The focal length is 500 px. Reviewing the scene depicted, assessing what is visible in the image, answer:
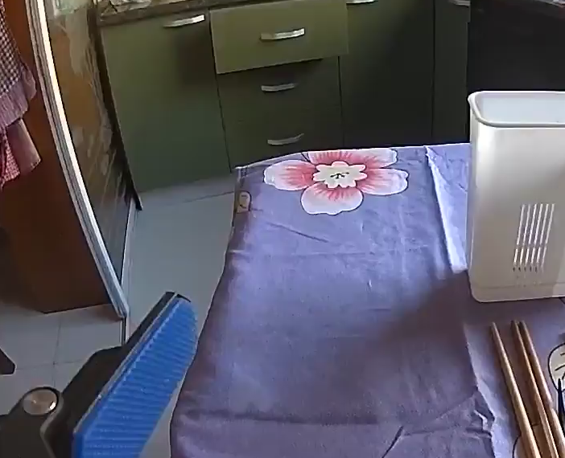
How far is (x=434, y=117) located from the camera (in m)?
1.999

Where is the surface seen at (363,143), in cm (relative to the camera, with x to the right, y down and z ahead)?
(33.6, -35.8, 203.1)

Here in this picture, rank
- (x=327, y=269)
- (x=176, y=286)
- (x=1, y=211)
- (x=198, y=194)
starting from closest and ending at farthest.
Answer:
(x=327, y=269)
(x=1, y=211)
(x=176, y=286)
(x=198, y=194)

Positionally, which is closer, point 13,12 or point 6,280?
point 13,12

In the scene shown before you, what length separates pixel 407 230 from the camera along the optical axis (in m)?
0.472

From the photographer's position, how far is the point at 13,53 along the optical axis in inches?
40.93

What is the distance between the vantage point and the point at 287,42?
1627mm

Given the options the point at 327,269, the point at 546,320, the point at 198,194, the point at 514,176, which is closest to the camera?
the point at 514,176

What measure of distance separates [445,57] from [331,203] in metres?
1.503

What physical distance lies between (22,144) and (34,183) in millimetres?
120

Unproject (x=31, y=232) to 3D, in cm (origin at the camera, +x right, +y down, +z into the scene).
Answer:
(-75.8, 3.4, 135.2)

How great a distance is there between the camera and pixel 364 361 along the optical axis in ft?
1.133

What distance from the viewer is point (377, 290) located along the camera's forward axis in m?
0.408

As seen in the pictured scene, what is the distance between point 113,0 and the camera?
1706 mm

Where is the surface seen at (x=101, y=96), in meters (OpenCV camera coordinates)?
(-0.678, -0.450, 1.684)

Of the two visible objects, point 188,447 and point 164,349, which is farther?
point 188,447

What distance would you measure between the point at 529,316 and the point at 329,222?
22.2cm

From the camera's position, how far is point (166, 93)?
68.98 inches

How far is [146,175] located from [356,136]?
877 mm

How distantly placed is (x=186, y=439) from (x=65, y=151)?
1.057 metres

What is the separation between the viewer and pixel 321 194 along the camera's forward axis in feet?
1.809

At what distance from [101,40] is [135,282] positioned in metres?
0.843

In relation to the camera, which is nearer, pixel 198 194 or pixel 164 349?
pixel 164 349
